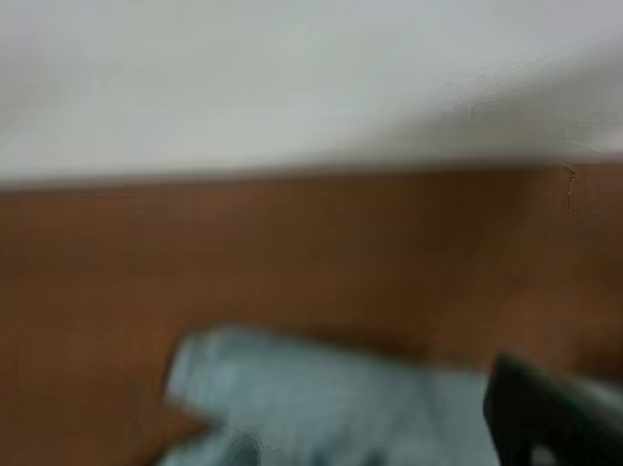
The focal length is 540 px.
How far away from the viewer does the cloth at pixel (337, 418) sit?
A. 68.5 cm B. 36.6 cm C. 19.5 cm D. 128.1 cm
Answer: B. 36.6 cm
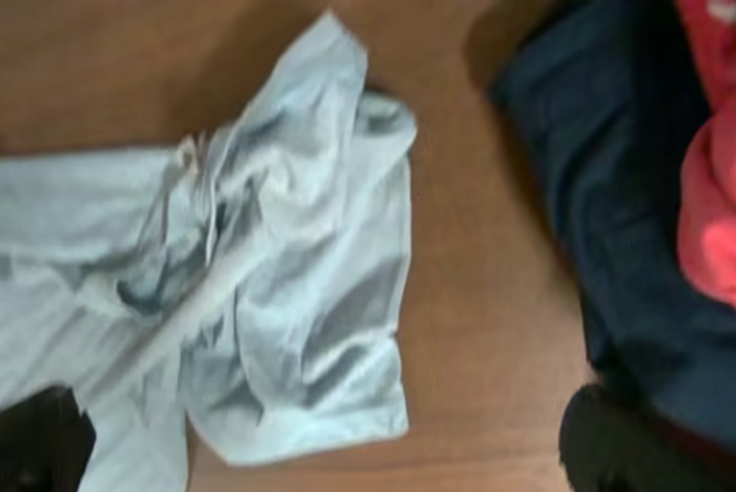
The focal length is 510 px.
How far away from the viewer does the navy garment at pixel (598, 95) sit?
A. 219.3 cm B. 46.5 cm C. 21.4 cm D. 100.9 cm
Answer: C. 21.4 cm
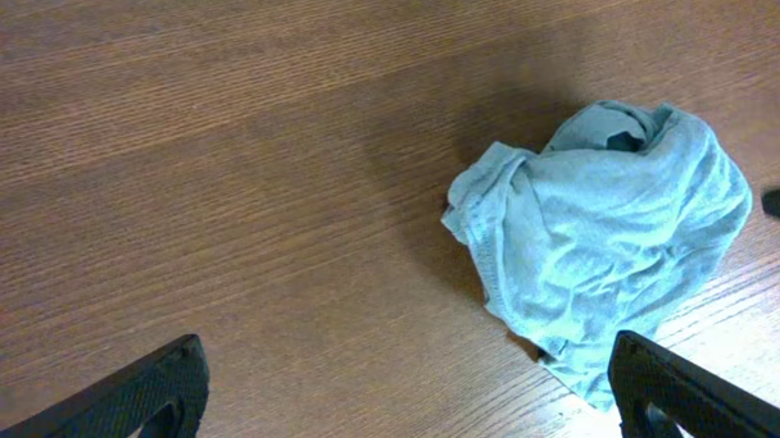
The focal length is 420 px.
How far away from the viewer does the cloth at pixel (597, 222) sit?
A. 36.2 cm B. 23.4 cm
Answer: B. 23.4 cm
